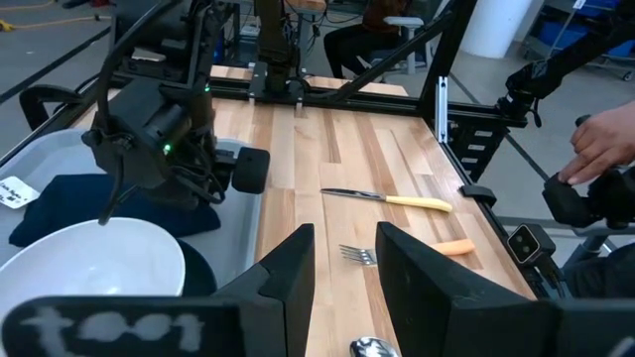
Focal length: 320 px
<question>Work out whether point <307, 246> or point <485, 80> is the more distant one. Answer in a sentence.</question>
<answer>When point <307, 246> and point <485, 80> are compared by camera distance, the farther is point <485, 80>.</answer>
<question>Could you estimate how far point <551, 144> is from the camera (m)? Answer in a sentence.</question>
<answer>Along the camera's viewing axis, point <551, 144> is 2.75 m out.</answer>
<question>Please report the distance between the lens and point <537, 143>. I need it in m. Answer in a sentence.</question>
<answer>Point <537, 143> sits 2.73 m from the camera.</answer>
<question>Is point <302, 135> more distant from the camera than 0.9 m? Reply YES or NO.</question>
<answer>NO</answer>
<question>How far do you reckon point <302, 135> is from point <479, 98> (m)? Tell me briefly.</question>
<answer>Straight-line distance, point <302, 135> to point <479, 98>: 3.07 m.</answer>
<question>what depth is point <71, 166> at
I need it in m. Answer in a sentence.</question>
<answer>The range from the camera to point <71, 166> is 0.48 m.</answer>
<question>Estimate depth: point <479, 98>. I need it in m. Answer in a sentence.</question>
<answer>Point <479, 98> has a depth from the camera of 3.15 m.</answer>
